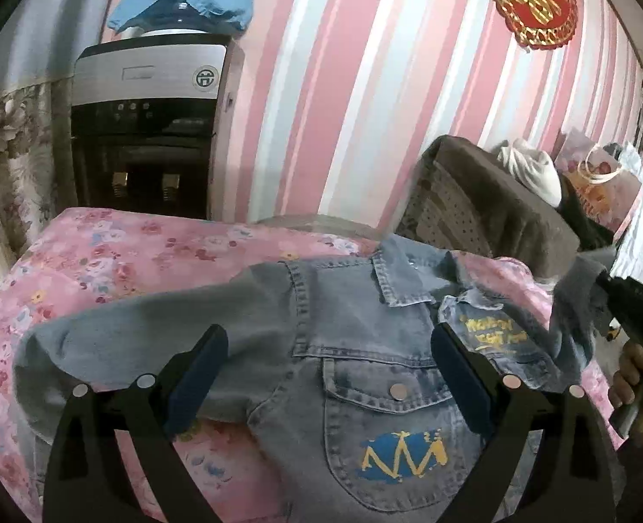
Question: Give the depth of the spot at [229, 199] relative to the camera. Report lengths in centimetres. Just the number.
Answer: 84.1

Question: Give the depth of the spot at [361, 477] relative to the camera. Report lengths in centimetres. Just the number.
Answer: 14.3

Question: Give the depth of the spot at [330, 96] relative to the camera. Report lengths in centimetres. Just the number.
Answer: 67.3

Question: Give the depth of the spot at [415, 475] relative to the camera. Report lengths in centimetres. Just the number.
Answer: 15.2

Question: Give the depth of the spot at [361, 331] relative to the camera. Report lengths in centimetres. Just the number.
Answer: 25.1

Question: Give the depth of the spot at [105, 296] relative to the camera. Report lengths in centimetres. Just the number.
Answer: 21.7

